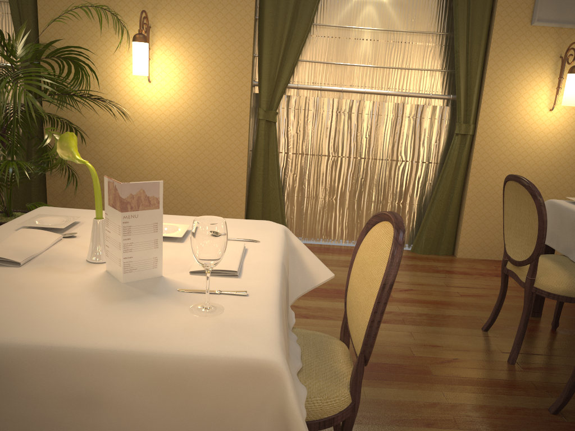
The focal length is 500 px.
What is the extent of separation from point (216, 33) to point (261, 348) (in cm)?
329

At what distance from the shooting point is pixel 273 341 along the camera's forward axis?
1095mm

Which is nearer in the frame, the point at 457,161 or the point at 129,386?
the point at 129,386

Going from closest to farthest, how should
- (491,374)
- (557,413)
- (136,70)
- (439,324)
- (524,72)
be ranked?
(557,413), (491,374), (439,324), (136,70), (524,72)

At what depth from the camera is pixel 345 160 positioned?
427cm

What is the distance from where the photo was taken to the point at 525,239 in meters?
2.53

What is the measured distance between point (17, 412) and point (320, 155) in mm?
3450

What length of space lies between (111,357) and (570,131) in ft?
13.5

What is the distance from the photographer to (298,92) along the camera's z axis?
4126 millimetres

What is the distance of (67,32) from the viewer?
383cm

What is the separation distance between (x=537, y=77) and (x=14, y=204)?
4378 millimetres

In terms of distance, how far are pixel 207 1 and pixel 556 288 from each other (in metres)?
3.08

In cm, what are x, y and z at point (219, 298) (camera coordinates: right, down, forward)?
(-18, 22, 128)

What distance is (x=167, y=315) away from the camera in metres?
1.17

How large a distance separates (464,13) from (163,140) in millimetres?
2563

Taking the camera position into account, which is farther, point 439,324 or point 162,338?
point 439,324

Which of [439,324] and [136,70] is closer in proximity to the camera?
[439,324]

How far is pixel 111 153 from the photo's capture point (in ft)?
13.3

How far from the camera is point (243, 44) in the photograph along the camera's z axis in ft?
12.7

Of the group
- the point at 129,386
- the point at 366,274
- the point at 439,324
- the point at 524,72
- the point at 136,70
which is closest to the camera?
the point at 129,386

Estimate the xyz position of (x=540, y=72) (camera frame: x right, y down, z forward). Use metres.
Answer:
(1.99, -1.12, 3.91)

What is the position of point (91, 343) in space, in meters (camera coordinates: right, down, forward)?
(-0.40, 0.26, 1.03)

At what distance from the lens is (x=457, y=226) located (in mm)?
4312
